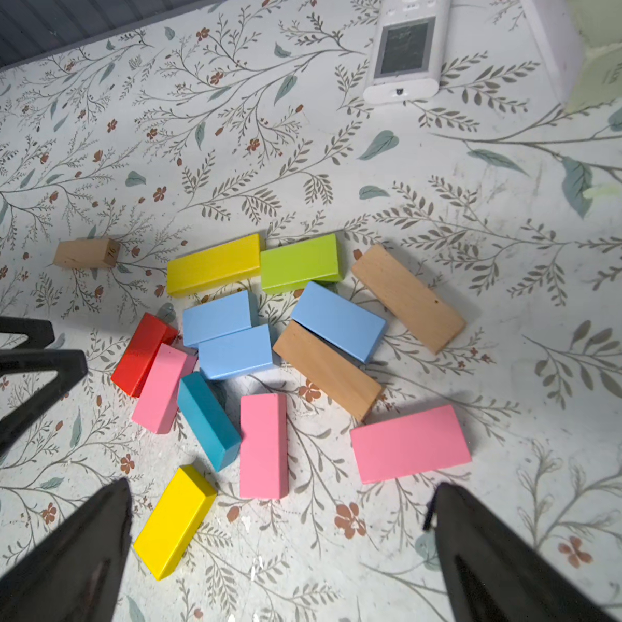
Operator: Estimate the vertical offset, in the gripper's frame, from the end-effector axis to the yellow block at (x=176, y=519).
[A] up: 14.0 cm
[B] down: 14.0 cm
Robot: B
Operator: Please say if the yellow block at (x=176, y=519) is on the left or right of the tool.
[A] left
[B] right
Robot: A
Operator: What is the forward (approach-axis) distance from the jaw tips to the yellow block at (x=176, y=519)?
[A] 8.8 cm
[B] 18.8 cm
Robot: A
